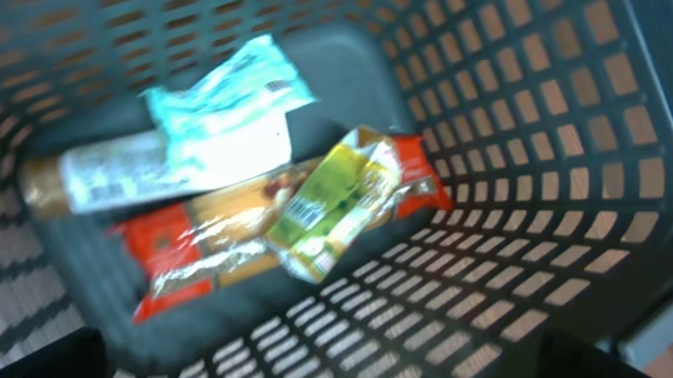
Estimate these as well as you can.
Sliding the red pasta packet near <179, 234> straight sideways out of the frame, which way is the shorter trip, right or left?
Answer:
left
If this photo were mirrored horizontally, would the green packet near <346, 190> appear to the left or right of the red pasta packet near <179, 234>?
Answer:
left
